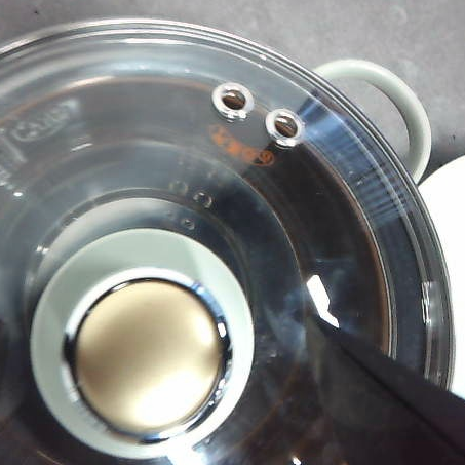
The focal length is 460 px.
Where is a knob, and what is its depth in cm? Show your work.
Position in the image: (147, 351)
Opposite edges: (93, 410), (202, 301)
Apparent size = sqrt((202 - 93)^2 + (410 - 301)^2) = 154 px
Actual size: about 4.0 cm
Distance = focal length * actual size / apparent size = 460 * 4.0 / 154 = 11.9 cm
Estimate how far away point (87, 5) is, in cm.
34.1
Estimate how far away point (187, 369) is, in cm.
12.5
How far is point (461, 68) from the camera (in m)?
0.355
